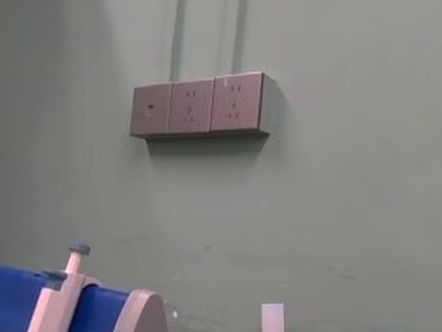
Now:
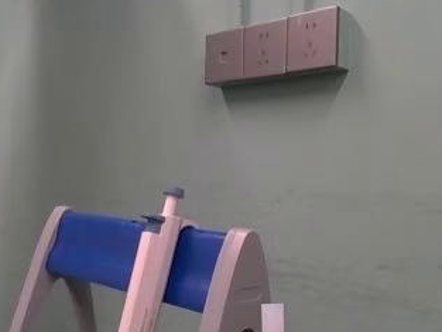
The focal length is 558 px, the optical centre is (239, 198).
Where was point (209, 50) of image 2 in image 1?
[136, 102]
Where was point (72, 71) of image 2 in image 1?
out of view
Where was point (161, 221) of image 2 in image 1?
[63, 277]
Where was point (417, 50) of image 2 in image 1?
[334, 121]
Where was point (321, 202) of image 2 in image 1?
[236, 261]
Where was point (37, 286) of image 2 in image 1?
out of view
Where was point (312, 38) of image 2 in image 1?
[237, 101]
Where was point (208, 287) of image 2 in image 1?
out of view
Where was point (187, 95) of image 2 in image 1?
[111, 144]
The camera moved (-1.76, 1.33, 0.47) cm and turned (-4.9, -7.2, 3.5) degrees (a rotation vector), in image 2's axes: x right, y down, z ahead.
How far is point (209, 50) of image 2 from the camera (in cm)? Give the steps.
In image 1: (136, 102)
Lens distortion: small
Corrected for the turn = (136, 102) rotated by (4.9, 7.2, -3.5) degrees = (199, 58)
Disparity in x = 199 - 209 = -10 px
Pixels from centre = 199 - 239 = -40 px
Depth = (focal length × move right - pixels from centre × move ahead) / disparity = (558 × (-1.76) - (-40) × 0.47) / (-10) = (-982.08 - (-18.8)) / (-10) = -963.28 / (-10) = 96.3 cm
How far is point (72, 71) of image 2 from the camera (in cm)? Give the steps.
In image 1: out of view, so can't triangulate
Depth by eye ≈ 128.7 cm
